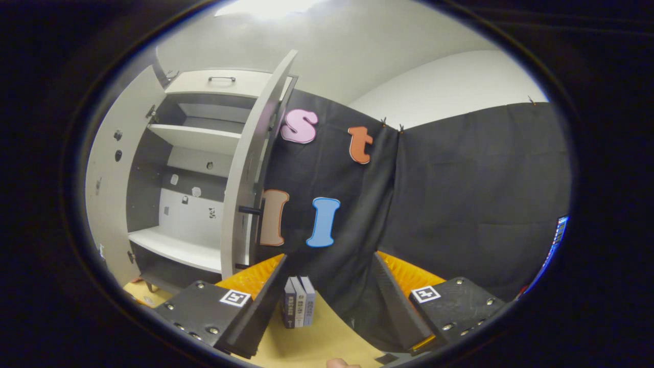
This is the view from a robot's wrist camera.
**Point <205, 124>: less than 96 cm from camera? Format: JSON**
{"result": true}

